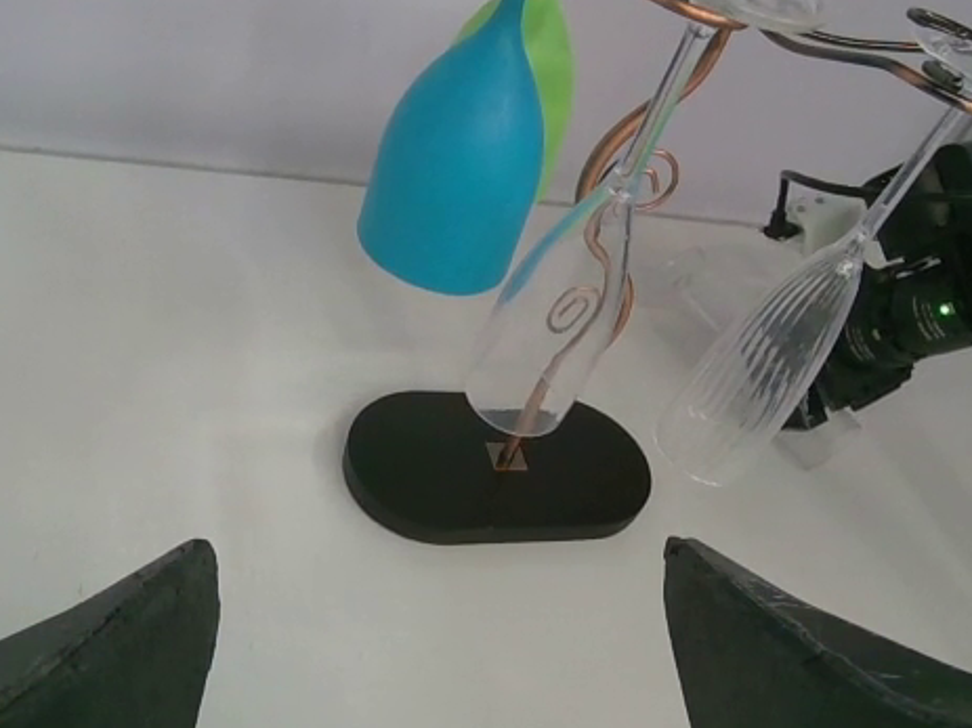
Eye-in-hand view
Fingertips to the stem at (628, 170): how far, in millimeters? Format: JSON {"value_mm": 225}
